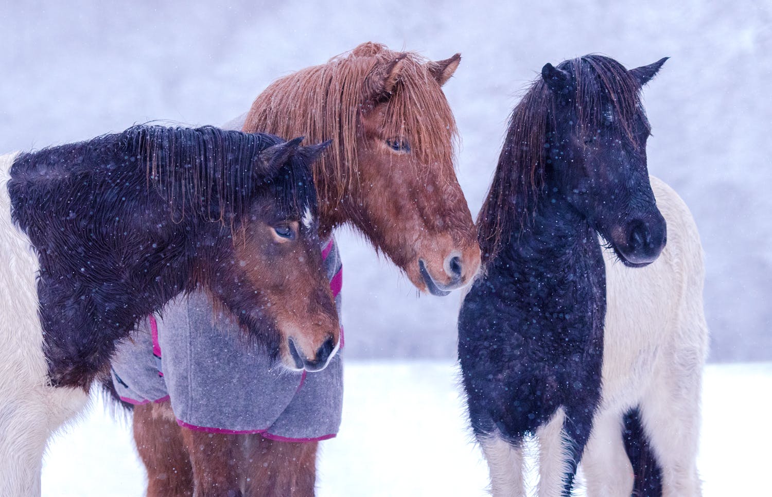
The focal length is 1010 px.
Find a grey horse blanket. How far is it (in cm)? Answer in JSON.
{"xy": [229, 370], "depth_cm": 236.1}
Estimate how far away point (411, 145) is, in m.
2.305
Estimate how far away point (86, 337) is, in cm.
220.9
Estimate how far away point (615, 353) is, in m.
2.762
